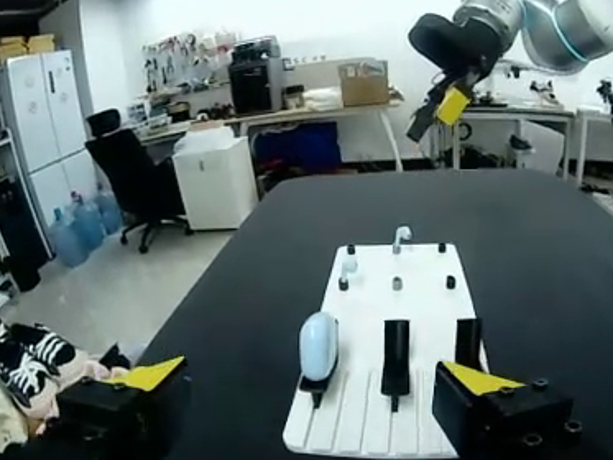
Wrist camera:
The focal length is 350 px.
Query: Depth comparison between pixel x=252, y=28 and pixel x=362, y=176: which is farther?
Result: pixel x=252, y=28
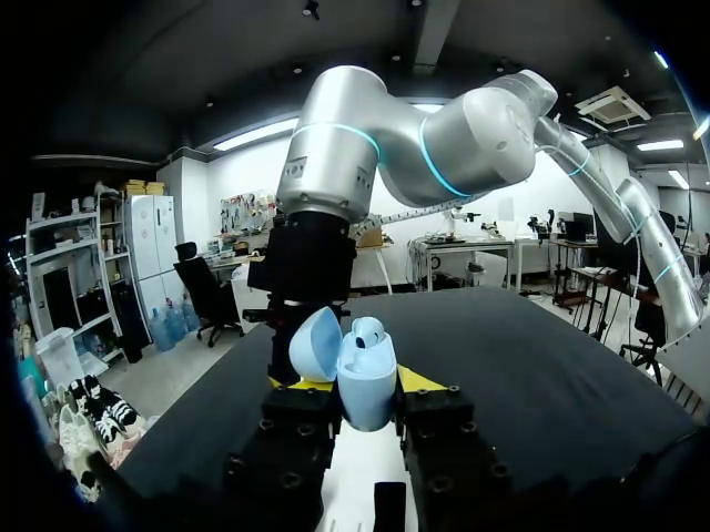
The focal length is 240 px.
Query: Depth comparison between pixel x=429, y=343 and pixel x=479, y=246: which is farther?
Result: pixel x=479, y=246
